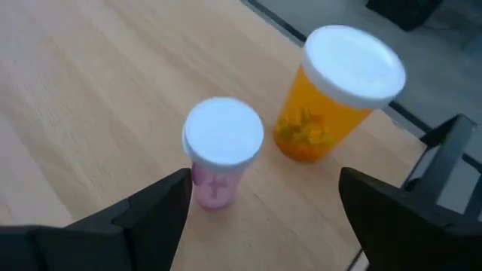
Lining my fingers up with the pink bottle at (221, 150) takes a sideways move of 0.7 inches to the left.
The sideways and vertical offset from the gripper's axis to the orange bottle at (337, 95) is 1.0 inches to the right and 1.5 inches up.
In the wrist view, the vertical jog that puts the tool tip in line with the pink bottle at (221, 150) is 1.0 inches up.
